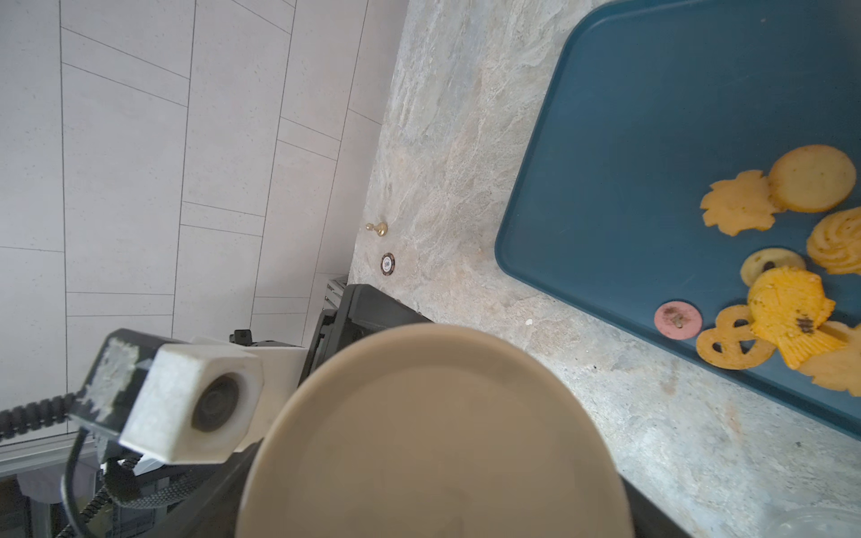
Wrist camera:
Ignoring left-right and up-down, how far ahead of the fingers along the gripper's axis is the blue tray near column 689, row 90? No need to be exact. Around 24 centimetres
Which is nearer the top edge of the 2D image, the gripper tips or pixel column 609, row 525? The gripper tips
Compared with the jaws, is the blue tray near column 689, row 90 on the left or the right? Right
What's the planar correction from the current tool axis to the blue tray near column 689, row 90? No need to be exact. Right 23 centimetres, then up 11 centimetres
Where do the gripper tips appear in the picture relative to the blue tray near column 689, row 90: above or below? Below
